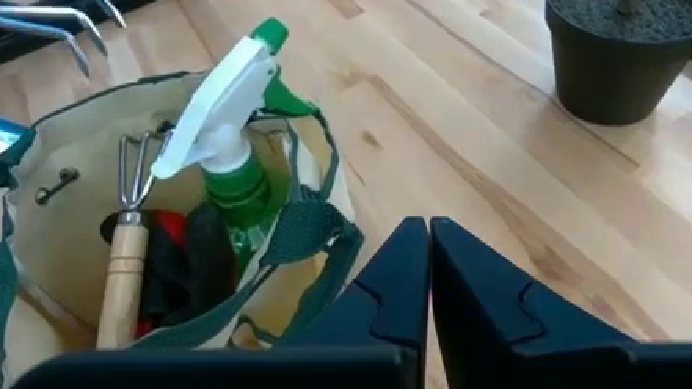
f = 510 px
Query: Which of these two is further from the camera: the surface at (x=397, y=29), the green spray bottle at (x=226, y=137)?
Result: the surface at (x=397, y=29)
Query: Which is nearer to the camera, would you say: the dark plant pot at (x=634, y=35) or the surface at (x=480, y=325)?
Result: the surface at (x=480, y=325)
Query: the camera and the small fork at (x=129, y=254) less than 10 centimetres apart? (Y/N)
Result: N
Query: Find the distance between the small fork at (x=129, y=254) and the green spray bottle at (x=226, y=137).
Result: about 7.8 centimetres
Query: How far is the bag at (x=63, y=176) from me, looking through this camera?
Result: about 29.6 centimetres
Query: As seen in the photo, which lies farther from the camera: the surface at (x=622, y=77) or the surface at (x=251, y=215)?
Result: the surface at (x=622, y=77)
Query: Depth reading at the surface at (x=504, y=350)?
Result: about 6.2 centimetres
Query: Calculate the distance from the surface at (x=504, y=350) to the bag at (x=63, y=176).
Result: about 29.4 centimetres
